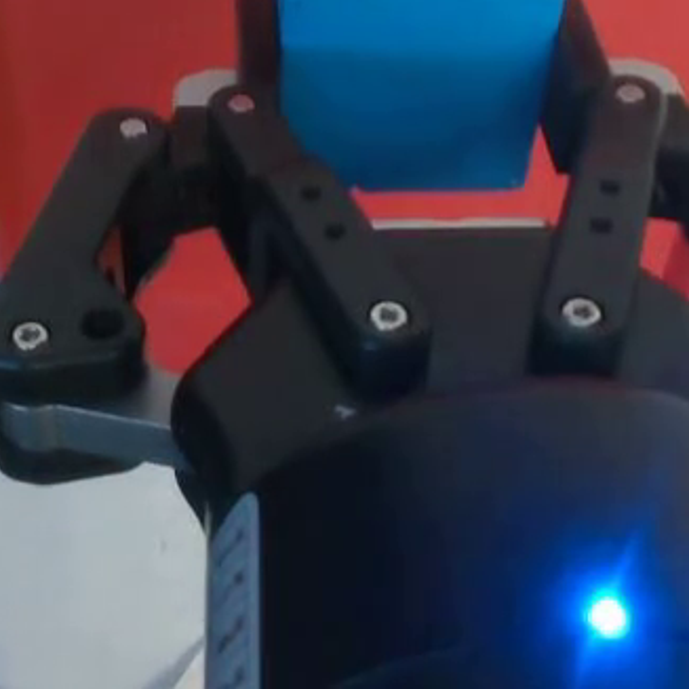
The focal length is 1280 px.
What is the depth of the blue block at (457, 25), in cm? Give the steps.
Real size ≈ 4.2 cm
Opposite edges: (279, 25), (559, 25)
Size in pixels = 559 − 279 = 280 px
Distance = focal length × real size ÷ size in pixels = 1280 × 4.2 ÷ 280 = 19.2 cm
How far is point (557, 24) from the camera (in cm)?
19.4
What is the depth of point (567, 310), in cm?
13.6
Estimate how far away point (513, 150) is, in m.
0.211
